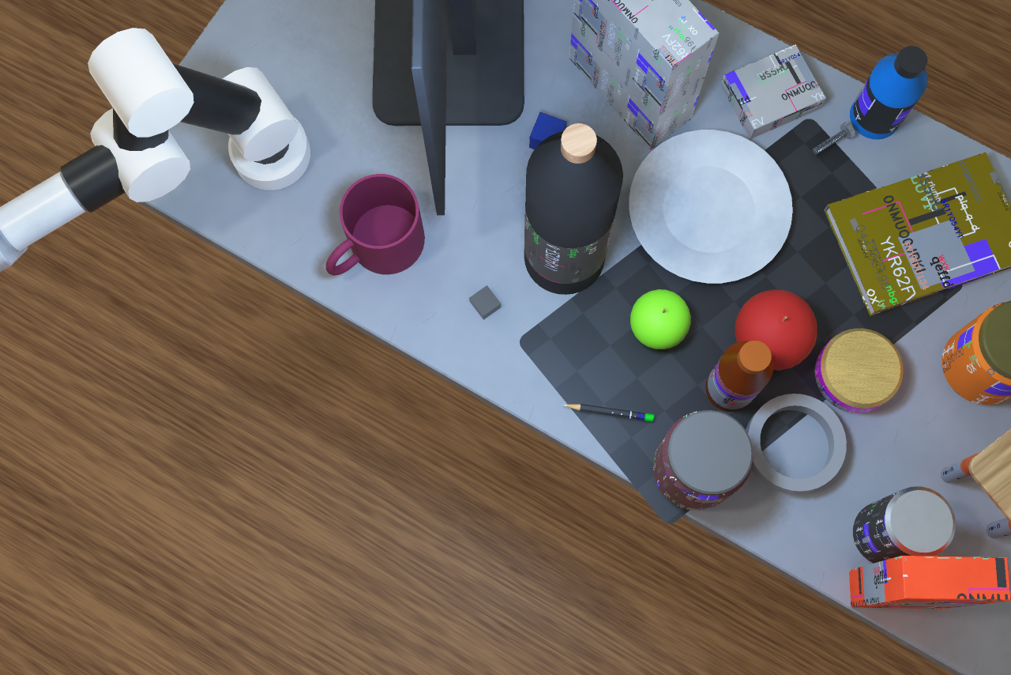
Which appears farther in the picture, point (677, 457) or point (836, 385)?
point (836, 385)

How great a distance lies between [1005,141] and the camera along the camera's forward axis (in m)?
2.357

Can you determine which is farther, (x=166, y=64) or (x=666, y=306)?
(x=666, y=306)

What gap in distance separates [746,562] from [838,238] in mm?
951

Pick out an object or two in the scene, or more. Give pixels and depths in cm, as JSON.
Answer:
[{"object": "pencil", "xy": [612, 412], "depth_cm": 130.1}, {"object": "box", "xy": [930, 582], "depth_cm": 108.6}]

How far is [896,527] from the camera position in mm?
1156

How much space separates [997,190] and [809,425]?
334 millimetres

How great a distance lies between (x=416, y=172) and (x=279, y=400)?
96.1cm

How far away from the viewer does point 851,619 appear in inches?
84.14

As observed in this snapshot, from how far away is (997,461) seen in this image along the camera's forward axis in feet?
3.861

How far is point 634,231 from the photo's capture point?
53.53 inches

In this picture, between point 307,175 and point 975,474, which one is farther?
point 307,175

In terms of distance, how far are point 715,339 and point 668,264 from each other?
0.309 feet

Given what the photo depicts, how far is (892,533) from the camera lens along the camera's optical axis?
1155mm

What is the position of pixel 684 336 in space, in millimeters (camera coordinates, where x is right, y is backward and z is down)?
(186, -1293, -1)

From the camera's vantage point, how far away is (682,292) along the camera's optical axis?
1342 millimetres

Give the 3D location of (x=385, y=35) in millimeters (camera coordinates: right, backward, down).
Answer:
(-136, -1410, -341)

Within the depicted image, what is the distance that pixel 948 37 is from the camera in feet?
7.913
